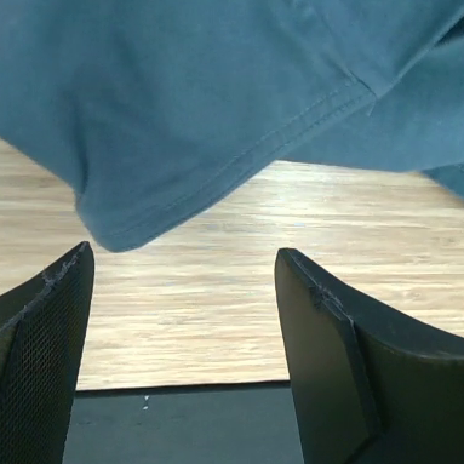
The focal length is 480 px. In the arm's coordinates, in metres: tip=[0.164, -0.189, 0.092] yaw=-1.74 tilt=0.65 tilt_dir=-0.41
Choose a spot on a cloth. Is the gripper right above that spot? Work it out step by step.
Cloth: pixel (155, 52)
Where the gripper would land: (173, 230)
Offset right in the image: about -0.005 m
Offset up in the image: about 0.064 m
Image right, in the arm's axes = (cos(yaw), sin(yaw)) = (cos(-1.74), sin(-1.74)) = (-0.168, -0.986)
Image up, in the arm's axes = (-sin(yaw), cos(yaw)) = (0.986, -0.168)
Move = offset right * image right + offset up * image up = -0.005 * (-0.168, -0.986) + 0.064 * (0.986, -0.168) = (0.064, -0.006) m
New position = tip + move = (0.164, -0.189) + (0.064, -0.006) = (0.228, -0.195) m
Distance to move = sqrt(0.064^2 + (-0.006)^2) = 0.064 m
Lined up (within 0.02 m)? 0.064 >= 0.02, so no
